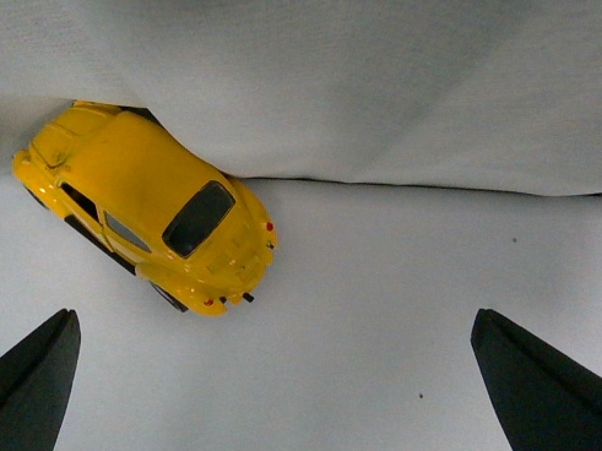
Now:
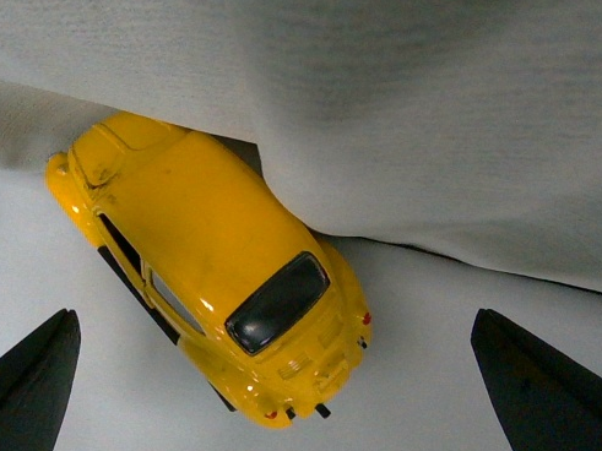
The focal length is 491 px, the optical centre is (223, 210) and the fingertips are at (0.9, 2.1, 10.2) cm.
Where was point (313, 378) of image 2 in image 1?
[234, 269]
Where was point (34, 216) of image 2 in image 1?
[10, 205]
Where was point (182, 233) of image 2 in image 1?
[122, 180]
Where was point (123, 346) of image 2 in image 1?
[95, 288]
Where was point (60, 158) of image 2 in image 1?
[23, 153]
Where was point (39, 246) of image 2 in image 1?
[17, 229]
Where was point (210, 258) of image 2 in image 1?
[144, 192]
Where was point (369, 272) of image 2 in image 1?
[273, 201]
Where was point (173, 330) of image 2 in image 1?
[130, 263]
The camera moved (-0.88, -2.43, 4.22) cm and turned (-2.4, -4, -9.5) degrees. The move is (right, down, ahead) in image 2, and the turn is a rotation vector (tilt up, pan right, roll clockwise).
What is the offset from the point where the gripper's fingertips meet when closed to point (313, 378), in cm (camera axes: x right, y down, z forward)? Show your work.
Match in image 1: (234, 269)
Lens distortion: small
With the camera's turn undone = (234, 269) rotated by (2.4, 4, 9.5) degrees = (260, 252)
Shift in y = 252 − 378 = -126 px
Pixels from centre = 252 − 210 = 42 px
Depth = (focal length × move down − pixels from centre × move ahead) ÷ shift = (491 × (-2.43) − 42 × 4.22) ÷ (-126) = (-1193.13 − 177.24) ÷ (-126) = -1370.37 ÷ (-126) = 10.9 cm
Right of the camera = (x − centre x) × depth ÷ focal length = (313 − 223) × 10.9 ÷ 491 = 2.0 cm
Down from the camera = (y − centre y) × depth ÷ focal length = (378 − 210) × 10.9 ÷ 491 = 3.7 cm
Offset = (right, down, depth) − fingertips = (2.0, 3.7, 10.9) − (0.9, 2.1, 10.2) = (1.1, 1.6, 0.7) cm
Would closing now pinch that exact spot? maybe
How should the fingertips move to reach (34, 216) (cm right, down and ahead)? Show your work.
Match in image 1: (10, 205)
Lens distortion: small
With the camera's turn undone = (10, 205) rotated by (2.4, 4, 9.5) degrees = (54, 153)
Shift in y = 153 − 216 = -63 px
Pixels from centre = 153 − 210 = -57 px
Depth = (focal length × move down − pixels from centre × move ahead) ÷ shift = (491 × (-2.43) − (-57) × 4.22) ÷ (-63) = (-1193.13 − (-240.54)) ÷ (-63) = -952.59 ÷ (-63) = 15.1 cm
Right of the camera = (x − centre x) × depth ÷ focal length = (34 − 223) × 15.1 ÷ 491 = -5.8 cm
Down from the camera = (y − centre y) × depth ÷ focal length = (216 − 210) × 15.1 ÷ 491 = 0.2 cm
Offset = (right, down, depth) − fingertips = (-5.8, 0.2, 15.1) − (0.9, 2.1, 10.2) = (-6.7, -1.9, 4.9) cm
Would closing now pinch that exact spot? no
